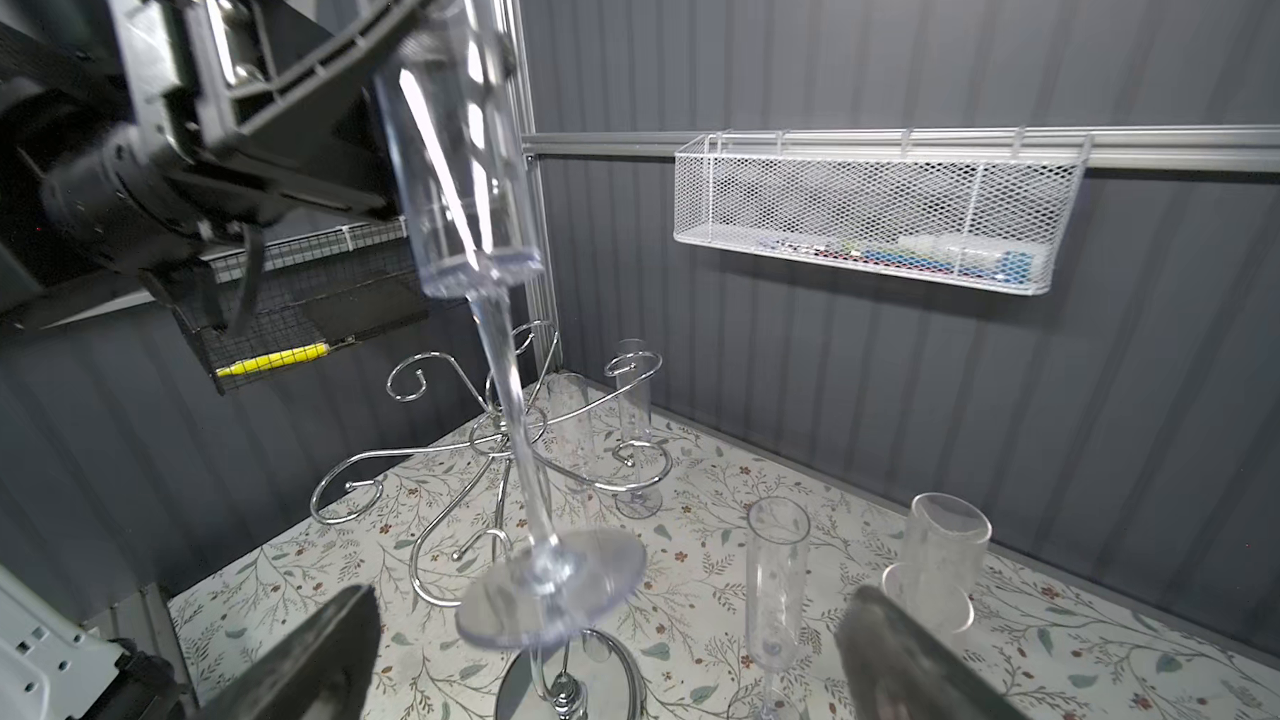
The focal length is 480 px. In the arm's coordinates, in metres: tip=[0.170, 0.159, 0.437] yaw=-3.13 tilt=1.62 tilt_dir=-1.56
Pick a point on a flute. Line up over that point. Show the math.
Flute: at (777, 567)
Where the gripper would land: below the image
Gap right in the image ≈ 0.113 m
Gap up in the image ≈ 0.189 m
Image right, in the arm's axes = (cos(yaw), sin(yaw)) = (cos(-3.13), sin(-3.13)) = (-1.000, -0.012)
Image up, in the arm's axes = (-sin(yaw), cos(yaw)) = (0.012, -1.000)
Move = gap right × image right + gap up × image up = 0.113 × (-1.000, -0.012) + 0.189 × (0.012, -1.000) = (-0.111, -0.190) m
Target = tip + move = (0.170, 0.159) + (-0.111, -0.190) = (0.059, -0.031) m
Length of the move = √((-0.111)² + (-0.190)²) = 0.220 m
Lined up before the move (within 0.02 m)? 0.220 ≥ 0.02, so no
